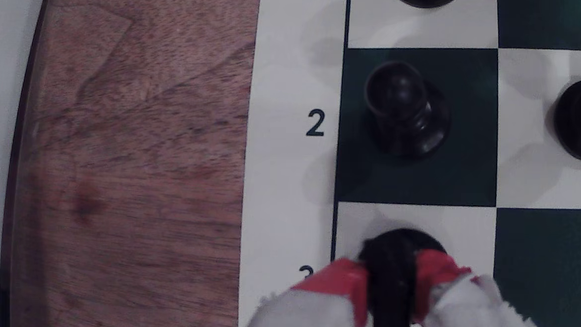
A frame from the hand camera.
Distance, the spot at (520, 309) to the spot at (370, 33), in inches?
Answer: 2.9 in.
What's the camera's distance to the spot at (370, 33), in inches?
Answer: 5.8 in.
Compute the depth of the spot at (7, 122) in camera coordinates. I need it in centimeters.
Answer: 22.6 cm.
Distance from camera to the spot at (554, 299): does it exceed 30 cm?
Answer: No.
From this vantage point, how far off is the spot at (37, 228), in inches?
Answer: 6.8 in.
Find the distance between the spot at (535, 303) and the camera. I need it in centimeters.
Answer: 12.5 cm.
